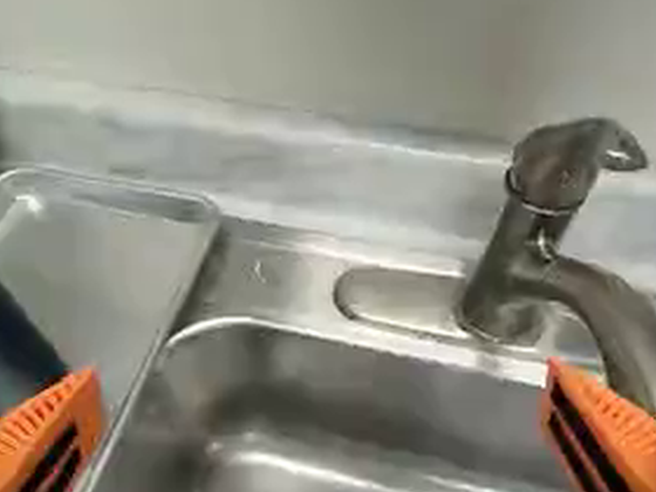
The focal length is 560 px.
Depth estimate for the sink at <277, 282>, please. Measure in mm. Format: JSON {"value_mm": 492}
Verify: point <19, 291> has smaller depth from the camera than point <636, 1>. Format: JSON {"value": false}
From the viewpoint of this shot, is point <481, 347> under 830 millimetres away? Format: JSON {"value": true}
